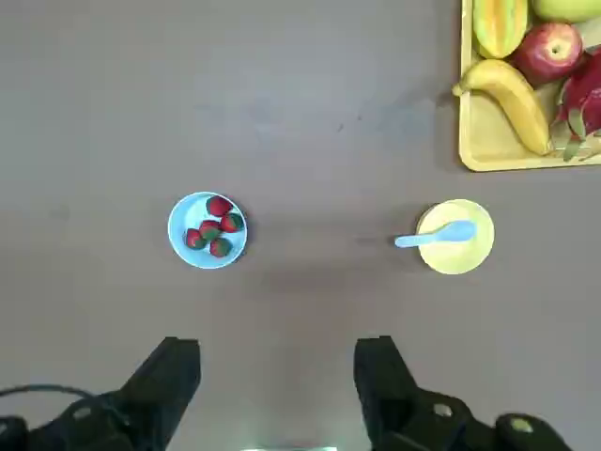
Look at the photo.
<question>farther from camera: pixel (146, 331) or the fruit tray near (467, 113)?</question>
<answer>pixel (146, 331)</answer>
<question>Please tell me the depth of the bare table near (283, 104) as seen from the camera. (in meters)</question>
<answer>0.557 m</answer>
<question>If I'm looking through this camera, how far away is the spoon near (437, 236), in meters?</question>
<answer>0.563 m</answer>
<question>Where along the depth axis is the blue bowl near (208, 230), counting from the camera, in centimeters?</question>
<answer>54.9 cm</answer>
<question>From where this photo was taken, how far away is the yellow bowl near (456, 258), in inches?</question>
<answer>23.0 in</answer>
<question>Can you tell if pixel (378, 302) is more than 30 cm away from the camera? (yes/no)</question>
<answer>yes</answer>
